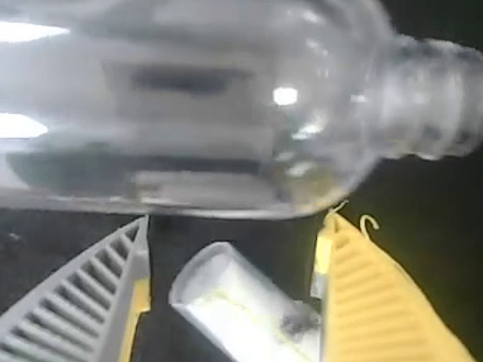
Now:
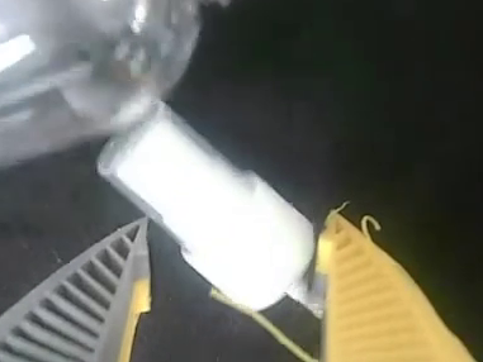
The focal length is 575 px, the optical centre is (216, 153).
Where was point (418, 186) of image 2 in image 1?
hidden
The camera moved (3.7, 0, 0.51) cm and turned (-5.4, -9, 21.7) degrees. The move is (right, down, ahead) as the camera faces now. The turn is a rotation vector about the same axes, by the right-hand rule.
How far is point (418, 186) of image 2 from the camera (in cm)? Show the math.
Same point in image 1: hidden, so can't triangulate
Estimated depth ~ 13.1 cm
